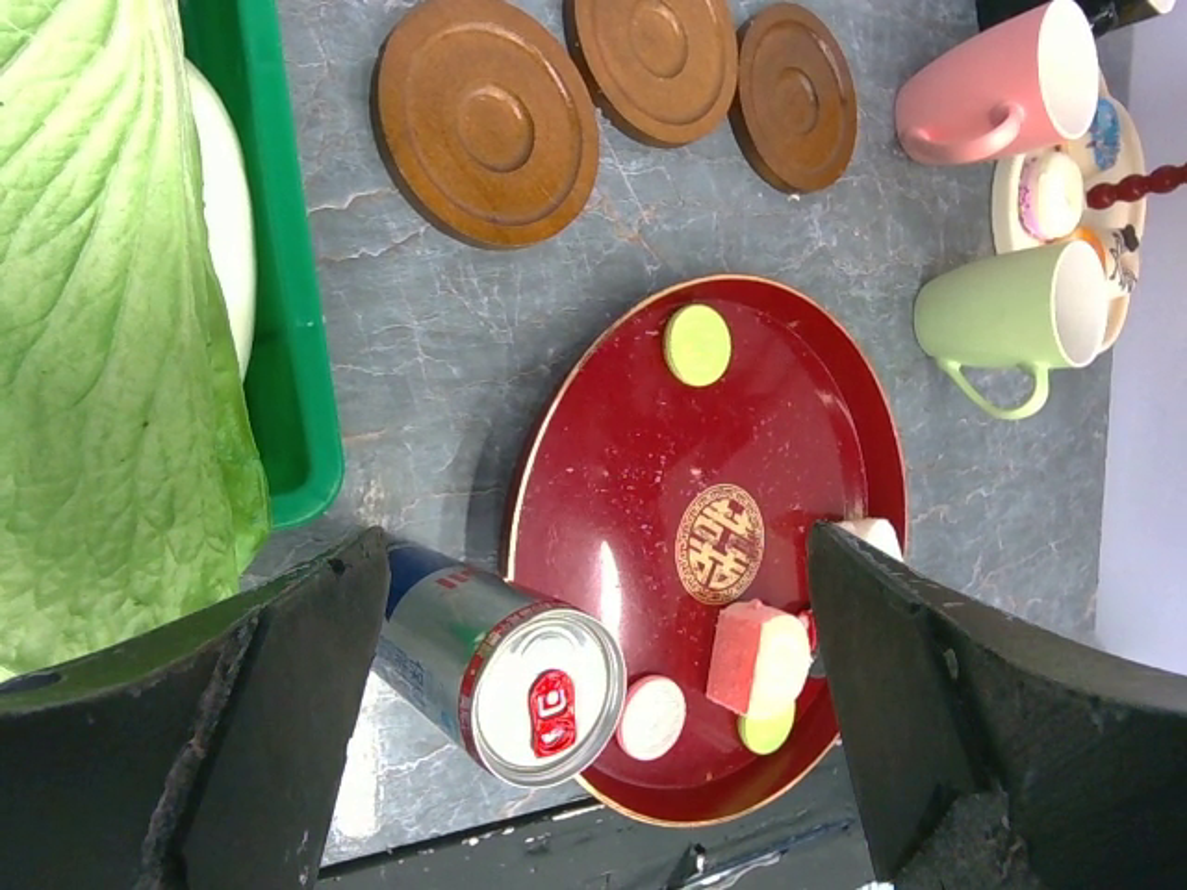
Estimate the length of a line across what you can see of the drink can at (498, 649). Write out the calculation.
Actual size ≈ 4.6 cm
Edge pixels: (459, 744), (523, 590)
Apparent size = √((523 - 459)² + (744 - 590)²) = 167 px
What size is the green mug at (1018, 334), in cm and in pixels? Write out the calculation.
Actual size ≈ 10.6 cm
Edge pixels: (997, 256), (1038, 408)
Apparent size = √((1038 - 997)² + (408 - 256)²) = 157 px
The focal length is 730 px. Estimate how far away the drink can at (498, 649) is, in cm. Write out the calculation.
Depth = focal length · actual size / apparent size = 730 · 4.6 / 167 = 20.1 cm
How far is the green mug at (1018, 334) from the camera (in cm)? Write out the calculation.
Depth = focal length · actual size / apparent size = 730 · 10.6 / 157 = 49.3 cm
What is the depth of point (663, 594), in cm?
39.8
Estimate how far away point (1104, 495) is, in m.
0.74
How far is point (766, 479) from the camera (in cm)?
44.3
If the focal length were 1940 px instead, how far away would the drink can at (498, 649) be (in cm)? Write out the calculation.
Depth = focal length · actual size / apparent size = 1940 · 4.6 / 167 = 53.4 cm
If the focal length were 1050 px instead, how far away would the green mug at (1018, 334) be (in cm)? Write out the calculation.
Depth = focal length · actual size / apparent size = 1050 · 10.6 / 157 = 70.9 cm
